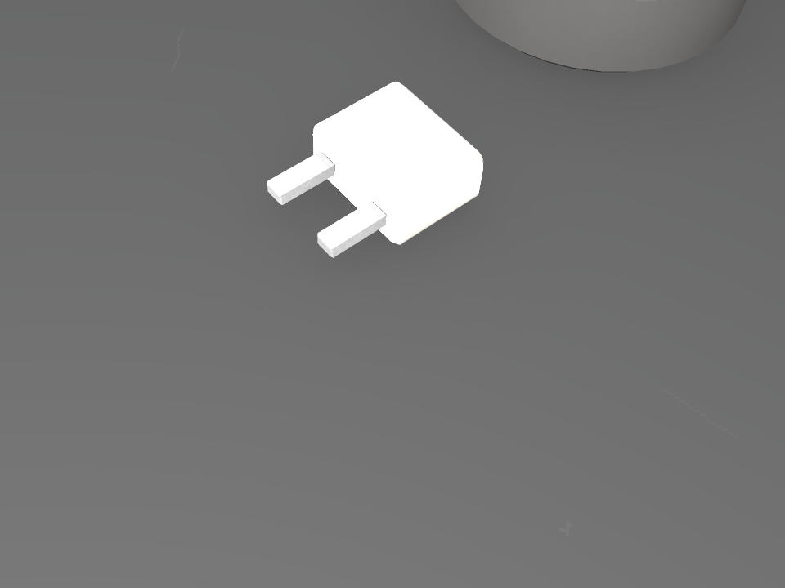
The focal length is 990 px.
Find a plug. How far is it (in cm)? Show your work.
Position in the image: (386, 168)
Edges: (336, 113), (414, 235)
Size in pixels = √((414 - 336)² + (235 - 113)²) = 145 px
Real size ≈ 4.0 cm
Depth = focal length · real size / size in pixels = 990 · 4.0 / 145 = 27.3 cm
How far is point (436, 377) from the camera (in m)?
0.245
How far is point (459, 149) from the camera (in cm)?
26.3
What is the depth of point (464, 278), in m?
0.262
